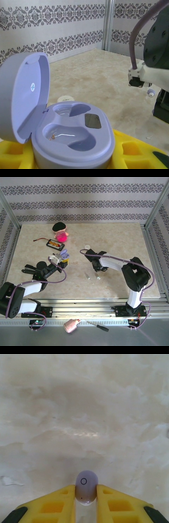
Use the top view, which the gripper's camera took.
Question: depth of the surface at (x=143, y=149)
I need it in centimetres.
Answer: Approx. 7 cm

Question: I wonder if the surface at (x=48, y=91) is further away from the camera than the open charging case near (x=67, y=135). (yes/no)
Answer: Yes

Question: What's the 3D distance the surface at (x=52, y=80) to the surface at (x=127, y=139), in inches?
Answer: Approx. 18 in

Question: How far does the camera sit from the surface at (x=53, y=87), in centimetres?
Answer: Approx. 46 cm

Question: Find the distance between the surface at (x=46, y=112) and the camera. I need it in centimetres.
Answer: Approx. 8 cm

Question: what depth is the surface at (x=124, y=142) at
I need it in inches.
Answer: Approx. 3 in

